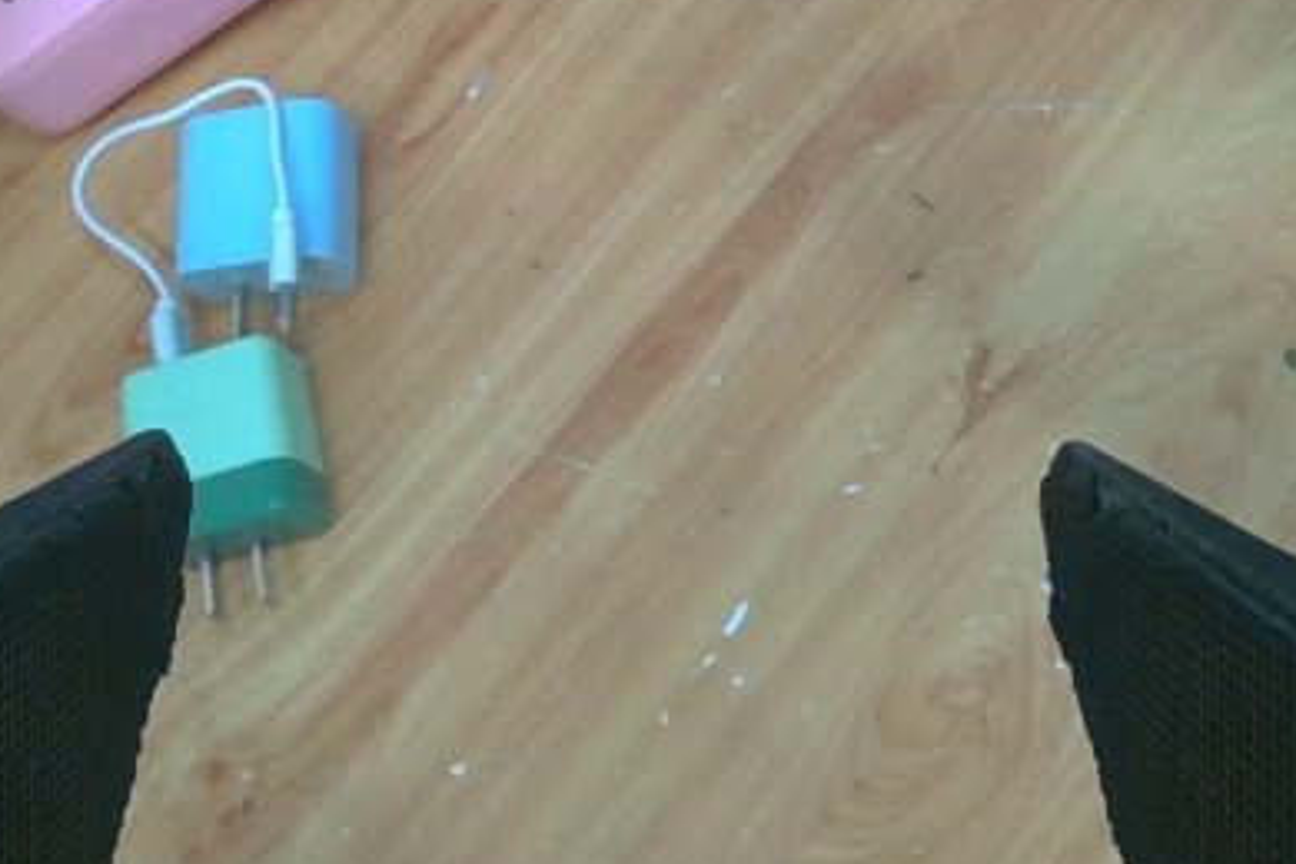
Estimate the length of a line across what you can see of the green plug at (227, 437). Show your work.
Real span ≈ 4.9 cm
Edges: (199, 351), (265, 549)
Span in pixels = √((265 − 199)² + (549 − 351)²) = 209 px
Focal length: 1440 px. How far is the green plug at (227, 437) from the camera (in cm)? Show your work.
Depth = focal length × real span ÷ span in pixels = 1440 × 4.9 ÷ 209 = 33.8 cm
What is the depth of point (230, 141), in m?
0.35
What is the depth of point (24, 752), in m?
0.11
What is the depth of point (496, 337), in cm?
35.0
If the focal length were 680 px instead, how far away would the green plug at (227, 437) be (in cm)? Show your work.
Depth = focal length × real span ÷ span in pixels = 680 × 4.9 ÷ 209 = 15.9 cm
